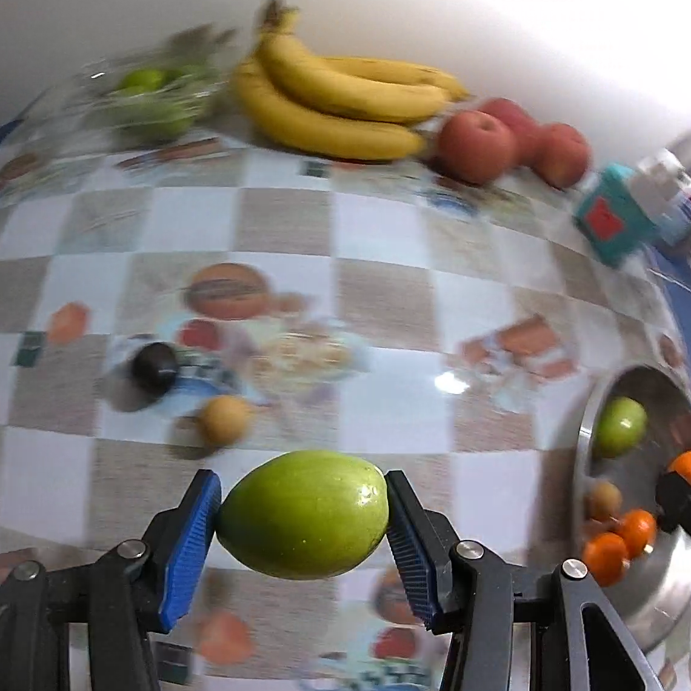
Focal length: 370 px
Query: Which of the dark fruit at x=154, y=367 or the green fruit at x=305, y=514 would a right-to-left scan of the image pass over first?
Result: the green fruit
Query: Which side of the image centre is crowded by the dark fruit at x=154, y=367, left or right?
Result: left
